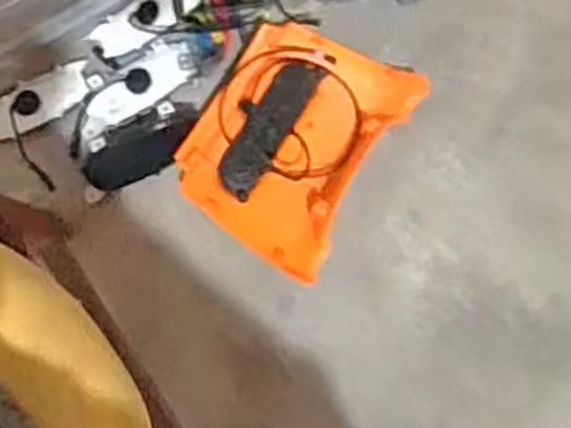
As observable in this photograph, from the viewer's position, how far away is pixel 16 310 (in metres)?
0.47

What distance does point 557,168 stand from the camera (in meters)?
0.87

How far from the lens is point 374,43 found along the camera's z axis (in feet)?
2.92

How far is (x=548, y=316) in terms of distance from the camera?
0.83 m

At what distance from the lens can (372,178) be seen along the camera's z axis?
866 millimetres

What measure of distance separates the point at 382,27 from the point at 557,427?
448 mm

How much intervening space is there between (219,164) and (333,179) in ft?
0.40

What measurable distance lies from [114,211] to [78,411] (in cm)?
43.5

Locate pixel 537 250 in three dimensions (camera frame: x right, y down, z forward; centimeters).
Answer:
(26.2, 3.7, 85.2)

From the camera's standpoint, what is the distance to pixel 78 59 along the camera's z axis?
35.19 inches

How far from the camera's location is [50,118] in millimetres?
875

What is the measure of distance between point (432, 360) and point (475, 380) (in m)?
0.04

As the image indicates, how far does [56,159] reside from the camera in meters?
0.87

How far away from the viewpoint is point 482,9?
893mm

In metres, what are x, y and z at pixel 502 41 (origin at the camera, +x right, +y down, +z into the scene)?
(0.239, -0.190, 0.886)

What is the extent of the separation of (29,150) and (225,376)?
1.033ft

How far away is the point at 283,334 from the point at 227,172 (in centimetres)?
17.5

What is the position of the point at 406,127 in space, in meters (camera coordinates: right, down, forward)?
(0.130, -0.094, 0.869)
